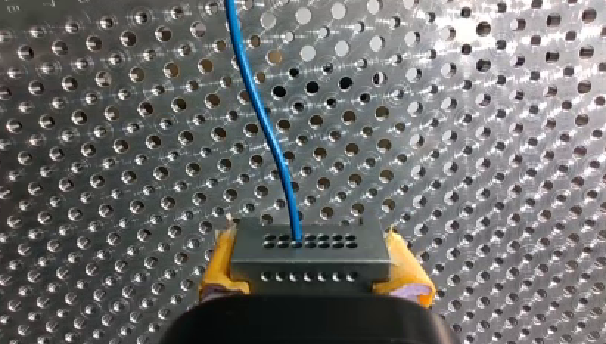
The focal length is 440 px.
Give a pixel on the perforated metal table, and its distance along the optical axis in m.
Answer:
(468,142), 0.274 m

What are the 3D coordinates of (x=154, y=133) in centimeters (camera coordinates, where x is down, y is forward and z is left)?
(-2.3, 27.1, 9.0)

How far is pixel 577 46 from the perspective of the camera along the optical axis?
25.8 cm

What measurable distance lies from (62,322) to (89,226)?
0.256ft

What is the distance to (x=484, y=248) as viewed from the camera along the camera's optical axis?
299 mm

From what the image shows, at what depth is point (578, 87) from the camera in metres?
0.27

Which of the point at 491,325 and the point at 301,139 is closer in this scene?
the point at 301,139

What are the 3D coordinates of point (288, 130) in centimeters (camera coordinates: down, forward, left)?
(-2.5, 27.3, 0.9)

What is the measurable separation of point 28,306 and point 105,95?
0.527 feet

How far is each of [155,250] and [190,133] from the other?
8.3 centimetres

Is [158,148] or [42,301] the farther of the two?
[42,301]

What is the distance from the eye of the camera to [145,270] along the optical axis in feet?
0.98

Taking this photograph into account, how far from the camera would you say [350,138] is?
273 mm

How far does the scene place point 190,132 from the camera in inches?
10.65

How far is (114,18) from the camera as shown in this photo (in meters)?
0.25

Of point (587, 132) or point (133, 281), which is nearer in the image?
point (587, 132)

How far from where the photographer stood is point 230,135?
271mm

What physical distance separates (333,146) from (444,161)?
7.0 cm
